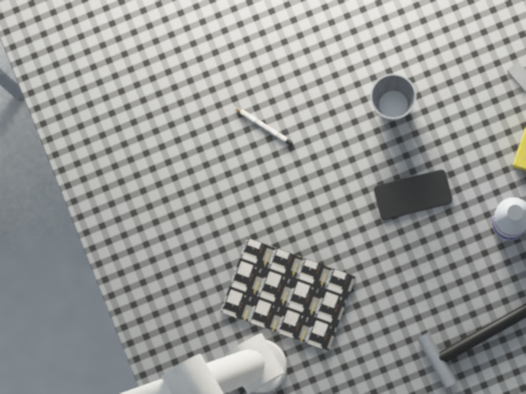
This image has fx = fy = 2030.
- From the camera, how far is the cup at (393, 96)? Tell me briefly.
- Roughly 13.1 ft.
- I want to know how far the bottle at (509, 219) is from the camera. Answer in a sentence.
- The bottle at (509, 219) sits about 12.4 ft away.
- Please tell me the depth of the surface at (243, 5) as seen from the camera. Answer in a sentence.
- That's 13.2 ft.
